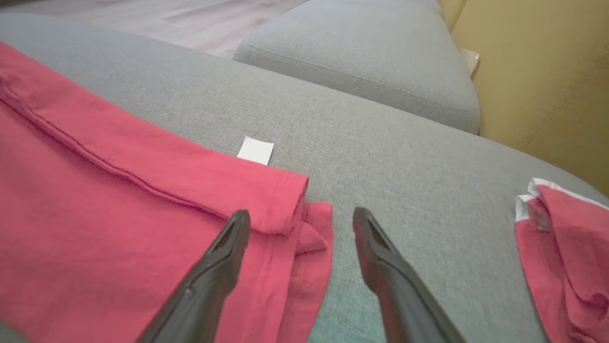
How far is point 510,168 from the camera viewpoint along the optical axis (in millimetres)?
296

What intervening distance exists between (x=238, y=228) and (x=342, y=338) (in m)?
0.088

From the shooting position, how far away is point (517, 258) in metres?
0.189

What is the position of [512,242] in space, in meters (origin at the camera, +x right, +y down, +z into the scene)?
(0.167, 0.057, 0.201)

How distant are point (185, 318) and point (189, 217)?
0.320 feet

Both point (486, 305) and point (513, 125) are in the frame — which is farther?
point (513, 125)

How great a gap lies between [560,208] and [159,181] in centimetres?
28.0

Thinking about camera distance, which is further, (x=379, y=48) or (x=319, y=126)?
(x=379, y=48)

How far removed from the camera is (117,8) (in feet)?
5.389

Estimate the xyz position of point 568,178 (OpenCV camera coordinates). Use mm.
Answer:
(350, 9, 334)

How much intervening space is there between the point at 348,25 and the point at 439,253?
2.119 feet

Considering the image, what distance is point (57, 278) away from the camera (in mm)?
110

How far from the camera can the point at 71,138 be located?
0.152 meters

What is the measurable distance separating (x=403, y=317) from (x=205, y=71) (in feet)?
1.112

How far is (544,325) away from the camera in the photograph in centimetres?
15.0

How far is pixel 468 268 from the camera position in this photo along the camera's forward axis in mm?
174

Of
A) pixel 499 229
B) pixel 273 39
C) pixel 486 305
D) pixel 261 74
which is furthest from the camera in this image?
pixel 273 39

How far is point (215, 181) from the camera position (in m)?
0.165

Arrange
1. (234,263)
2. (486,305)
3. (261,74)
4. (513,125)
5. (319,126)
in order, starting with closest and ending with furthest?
(234,263), (486,305), (319,126), (261,74), (513,125)

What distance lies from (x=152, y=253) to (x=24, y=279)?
5.8 centimetres

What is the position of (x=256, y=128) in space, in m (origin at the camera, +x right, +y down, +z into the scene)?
(-0.045, -0.039, 0.240)

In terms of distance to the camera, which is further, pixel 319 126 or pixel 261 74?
pixel 261 74

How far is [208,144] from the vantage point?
0.213 metres
